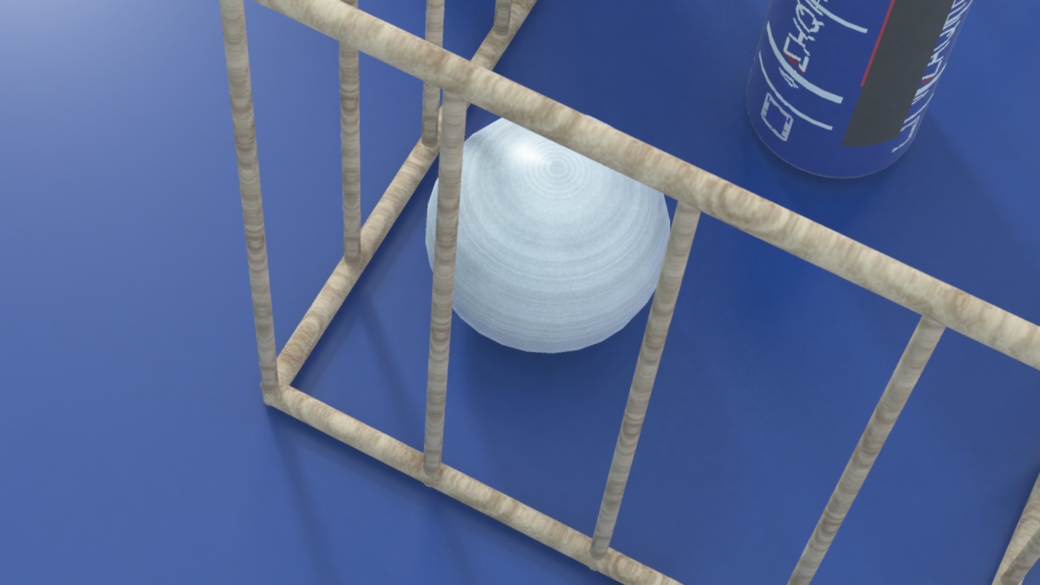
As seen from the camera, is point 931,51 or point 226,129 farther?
point 226,129

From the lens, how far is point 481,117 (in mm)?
624

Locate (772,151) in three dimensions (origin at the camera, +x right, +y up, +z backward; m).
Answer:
(0.075, 0.042, -0.620)

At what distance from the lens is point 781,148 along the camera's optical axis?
24.18 inches

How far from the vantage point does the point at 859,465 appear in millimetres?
438

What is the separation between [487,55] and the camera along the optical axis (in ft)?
2.050

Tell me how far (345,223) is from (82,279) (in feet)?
0.266

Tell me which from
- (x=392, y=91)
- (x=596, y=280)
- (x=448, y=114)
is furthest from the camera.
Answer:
(x=392, y=91)

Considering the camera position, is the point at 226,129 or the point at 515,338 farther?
the point at 226,129

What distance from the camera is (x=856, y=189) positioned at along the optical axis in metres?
0.620

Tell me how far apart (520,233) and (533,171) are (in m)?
0.017

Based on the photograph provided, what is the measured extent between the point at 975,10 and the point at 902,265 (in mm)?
298

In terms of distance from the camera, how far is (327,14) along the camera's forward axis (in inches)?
15.60

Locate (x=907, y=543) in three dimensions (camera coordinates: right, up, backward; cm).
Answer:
(10.6, -6.8, -56.7)

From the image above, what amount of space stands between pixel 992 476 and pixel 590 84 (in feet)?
0.551

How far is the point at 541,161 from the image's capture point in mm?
540

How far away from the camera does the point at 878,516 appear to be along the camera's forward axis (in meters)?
0.570
